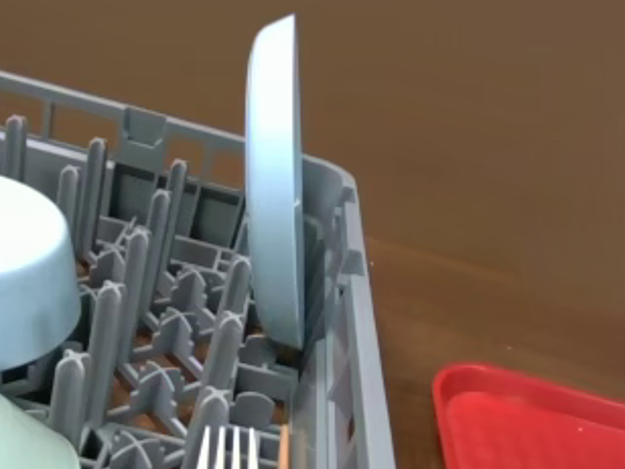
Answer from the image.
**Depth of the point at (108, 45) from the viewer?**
22.5 inches

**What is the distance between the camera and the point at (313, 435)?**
11.3 inches

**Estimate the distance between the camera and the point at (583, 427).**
17.7 inches

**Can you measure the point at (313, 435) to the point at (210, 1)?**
15.8 inches

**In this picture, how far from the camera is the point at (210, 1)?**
22.0 inches

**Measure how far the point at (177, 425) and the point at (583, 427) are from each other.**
11.2 inches

